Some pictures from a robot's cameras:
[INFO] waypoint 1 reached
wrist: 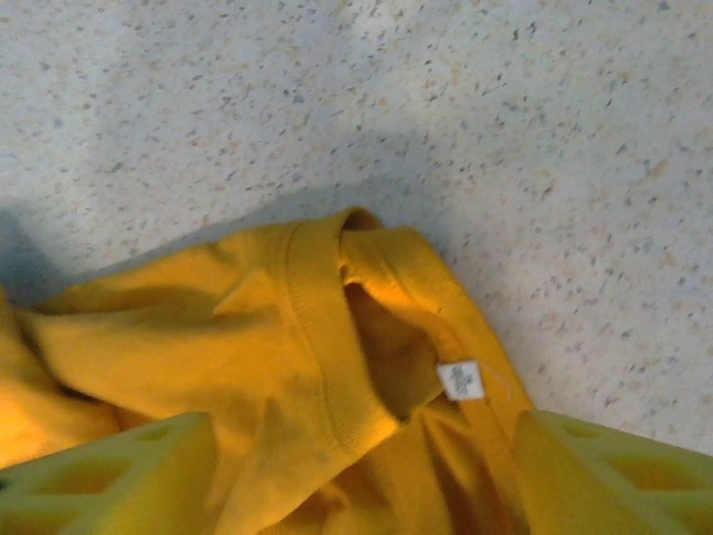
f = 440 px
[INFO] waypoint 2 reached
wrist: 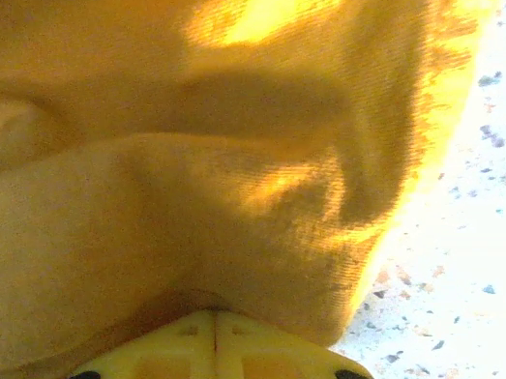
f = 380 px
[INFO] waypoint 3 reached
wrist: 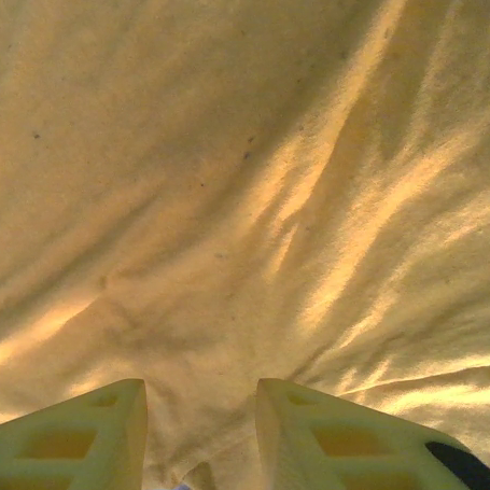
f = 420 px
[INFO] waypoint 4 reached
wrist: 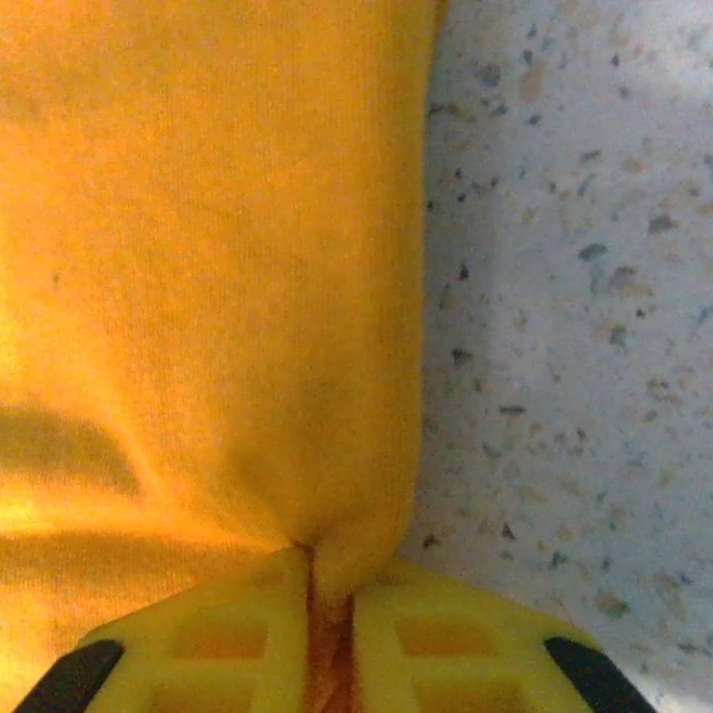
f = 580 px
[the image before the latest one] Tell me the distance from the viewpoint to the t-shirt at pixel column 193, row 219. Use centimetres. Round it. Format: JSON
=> {"estimate_cm": 19}
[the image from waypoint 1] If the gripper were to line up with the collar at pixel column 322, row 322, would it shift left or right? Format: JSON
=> {"estimate": "left"}
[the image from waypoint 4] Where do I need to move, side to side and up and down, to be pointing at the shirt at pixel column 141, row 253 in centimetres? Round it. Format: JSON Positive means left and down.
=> {"left_cm": 3, "down_cm": -5}
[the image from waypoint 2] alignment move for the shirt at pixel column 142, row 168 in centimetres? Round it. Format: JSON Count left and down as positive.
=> {"left_cm": 2, "down_cm": -4}
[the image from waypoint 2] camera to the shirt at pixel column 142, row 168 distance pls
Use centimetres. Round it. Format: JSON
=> {"estimate_cm": 9}
